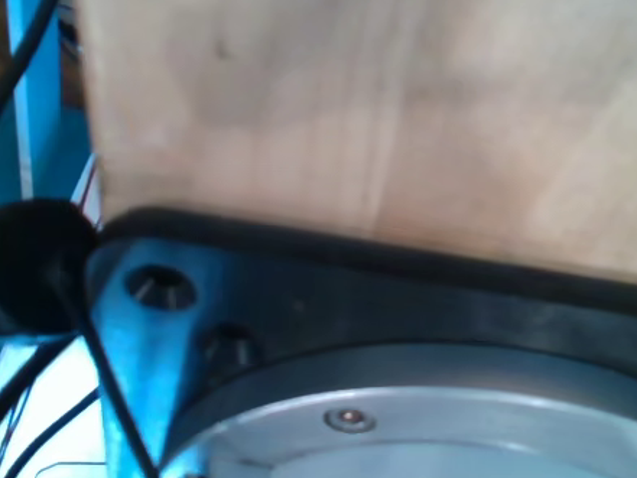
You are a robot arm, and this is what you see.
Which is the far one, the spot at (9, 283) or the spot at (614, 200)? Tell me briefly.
the spot at (9, 283)
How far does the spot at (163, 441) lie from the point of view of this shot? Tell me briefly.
Looks like 161 millimeters.
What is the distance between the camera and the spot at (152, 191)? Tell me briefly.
136 millimeters or so.
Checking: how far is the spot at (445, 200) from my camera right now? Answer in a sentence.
It's 130 millimeters away.
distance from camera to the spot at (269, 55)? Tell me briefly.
115 millimeters from the camera.
